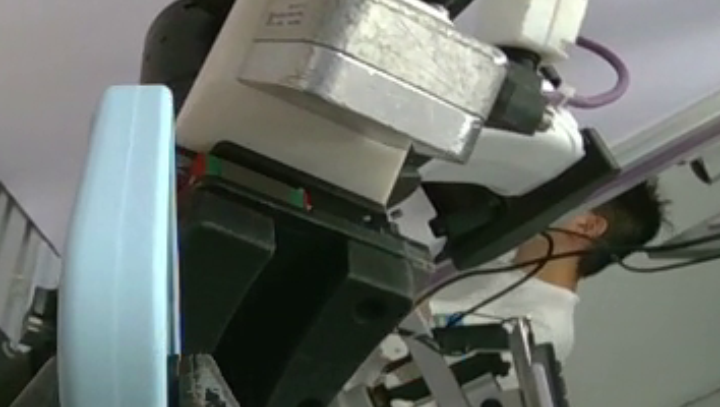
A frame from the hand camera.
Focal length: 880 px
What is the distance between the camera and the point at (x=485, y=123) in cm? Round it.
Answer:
Approximately 19 cm
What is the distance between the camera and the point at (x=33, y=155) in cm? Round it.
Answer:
Approximately 77 cm
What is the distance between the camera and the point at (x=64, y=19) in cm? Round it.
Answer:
Approximately 72 cm
